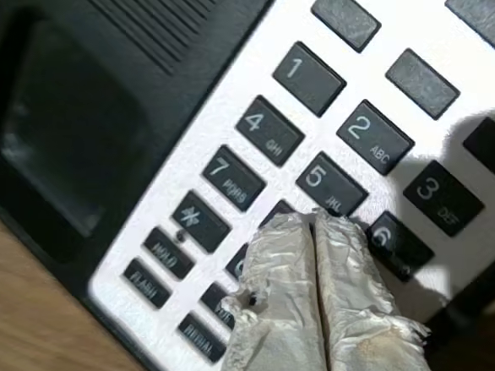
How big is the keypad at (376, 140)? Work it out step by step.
Actual size: about 1.4 cm
Edge pixels: (349, 116), (399, 160)
Size in pixels = sqrt((399 - 349)^2 + (160 - 116)^2) = 67 px
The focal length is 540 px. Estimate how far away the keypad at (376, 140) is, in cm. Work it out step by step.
Distance = focal length * actual size / size in pixels = 540 * 1.4 / 67 = 11.3 cm
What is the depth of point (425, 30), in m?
0.109
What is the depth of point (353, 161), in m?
0.121
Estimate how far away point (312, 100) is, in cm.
12.0
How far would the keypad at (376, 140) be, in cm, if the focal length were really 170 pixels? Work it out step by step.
Distance = focal length * actual size / size in pixels = 170 * 1.4 / 67 = 3.6 cm
